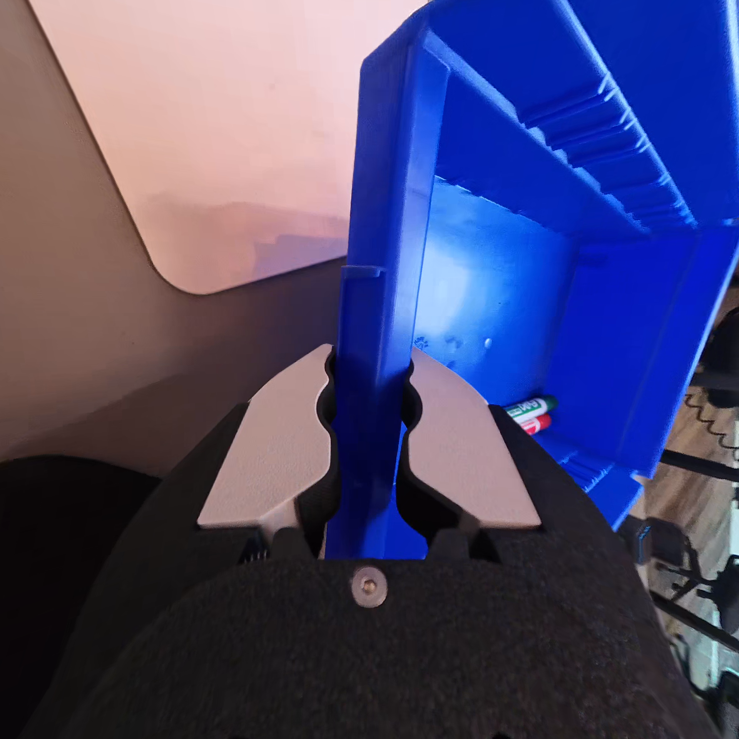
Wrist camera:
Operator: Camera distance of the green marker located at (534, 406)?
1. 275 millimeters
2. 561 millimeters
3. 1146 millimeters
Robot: 1. 275 millimeters
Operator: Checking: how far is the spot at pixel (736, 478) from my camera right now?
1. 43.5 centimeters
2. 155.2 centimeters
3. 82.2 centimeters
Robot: 2. 155.2 centimeters
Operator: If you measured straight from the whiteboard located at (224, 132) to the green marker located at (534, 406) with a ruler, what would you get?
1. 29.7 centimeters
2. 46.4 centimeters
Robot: 1. 29.7 centimeters
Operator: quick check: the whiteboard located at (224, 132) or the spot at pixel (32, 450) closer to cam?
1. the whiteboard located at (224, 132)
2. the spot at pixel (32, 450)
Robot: 2. the spot at pixel (32, 450)
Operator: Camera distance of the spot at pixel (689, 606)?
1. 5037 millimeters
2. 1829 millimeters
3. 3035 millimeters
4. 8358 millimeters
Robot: 3. 3035 millimeters
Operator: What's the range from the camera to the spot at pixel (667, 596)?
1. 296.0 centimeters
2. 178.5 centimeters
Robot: 1. 296.0 centimeters
